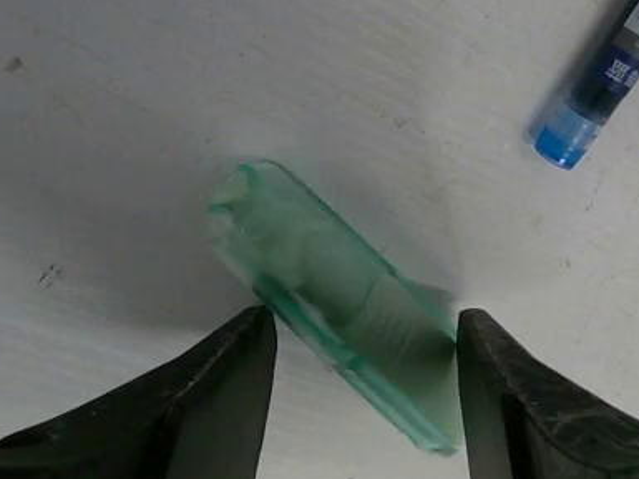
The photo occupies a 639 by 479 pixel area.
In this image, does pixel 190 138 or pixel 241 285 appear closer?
pixel 190 138

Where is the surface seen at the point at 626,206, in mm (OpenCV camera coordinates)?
(70, -8, 142)

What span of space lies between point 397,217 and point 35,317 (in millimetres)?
81

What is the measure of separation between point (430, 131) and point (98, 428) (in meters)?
0.08

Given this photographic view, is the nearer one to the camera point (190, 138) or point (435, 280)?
point (190, 138)

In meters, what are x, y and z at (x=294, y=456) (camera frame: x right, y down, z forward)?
(-0.007, 0.061, 0.183)

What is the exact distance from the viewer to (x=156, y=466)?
0.08 m

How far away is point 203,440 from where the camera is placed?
0.313 feet

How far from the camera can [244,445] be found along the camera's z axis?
0.12 m

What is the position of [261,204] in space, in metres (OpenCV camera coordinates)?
(-0.011, -0.007, 0.127)

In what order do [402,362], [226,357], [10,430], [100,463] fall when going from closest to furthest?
[100,463]
[226,357]
[402,362]
[10,430]

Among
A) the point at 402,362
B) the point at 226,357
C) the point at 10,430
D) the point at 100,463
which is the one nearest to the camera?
the point at 100,463

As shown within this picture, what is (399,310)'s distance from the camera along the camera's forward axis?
141 mm

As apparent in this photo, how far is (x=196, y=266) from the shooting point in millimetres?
141

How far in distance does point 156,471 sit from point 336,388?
0.09 meters

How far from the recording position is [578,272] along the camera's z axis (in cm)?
15.2

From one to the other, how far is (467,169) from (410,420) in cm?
5.8

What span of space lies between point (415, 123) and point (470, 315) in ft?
0.13

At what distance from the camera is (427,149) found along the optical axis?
0.424ft

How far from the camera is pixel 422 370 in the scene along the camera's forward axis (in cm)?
14.4

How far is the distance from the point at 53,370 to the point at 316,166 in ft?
0.26

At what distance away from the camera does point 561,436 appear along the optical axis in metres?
0.07
